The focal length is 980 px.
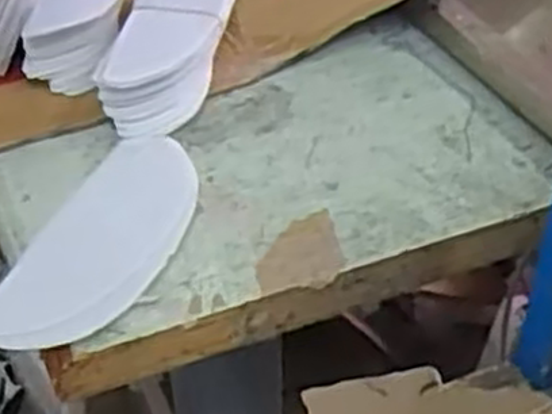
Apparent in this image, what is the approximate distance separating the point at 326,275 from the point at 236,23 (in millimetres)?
320

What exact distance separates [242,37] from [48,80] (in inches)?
7.03

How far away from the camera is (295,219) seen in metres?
0.698

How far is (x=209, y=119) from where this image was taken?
0.791m

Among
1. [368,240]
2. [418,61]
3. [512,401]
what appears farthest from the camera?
[418,61]

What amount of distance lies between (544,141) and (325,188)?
0.179 metres

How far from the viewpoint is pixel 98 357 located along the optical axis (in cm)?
60.5

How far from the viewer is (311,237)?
681 mm

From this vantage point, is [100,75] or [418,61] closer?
[100,75]

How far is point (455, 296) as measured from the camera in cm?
139.1

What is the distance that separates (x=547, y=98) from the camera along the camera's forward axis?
772 mm

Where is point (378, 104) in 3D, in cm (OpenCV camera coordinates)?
(8.3, -8.3, 81.1)

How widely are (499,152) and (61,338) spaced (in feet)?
1.179

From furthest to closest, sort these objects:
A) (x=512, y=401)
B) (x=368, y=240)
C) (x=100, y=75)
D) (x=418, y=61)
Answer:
(x=418, y=61)
(x=100, y=75)
(x=368, y=240)
(x=512, y=401)

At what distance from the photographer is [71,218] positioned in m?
0.690

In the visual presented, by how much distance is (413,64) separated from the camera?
85.8cm

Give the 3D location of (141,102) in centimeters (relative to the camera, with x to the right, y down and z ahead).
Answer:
(-10.7, -8.3, 77.3)

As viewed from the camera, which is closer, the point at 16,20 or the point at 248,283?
the point at 248,283

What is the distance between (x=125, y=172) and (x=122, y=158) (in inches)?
0.71

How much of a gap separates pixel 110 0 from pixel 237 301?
0.349 metres

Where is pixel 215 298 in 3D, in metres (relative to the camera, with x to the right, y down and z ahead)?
(-0.040, 0.060, 0.635)

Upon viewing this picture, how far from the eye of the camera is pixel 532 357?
62.9 cm

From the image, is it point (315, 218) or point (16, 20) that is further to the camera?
point (16, 20)
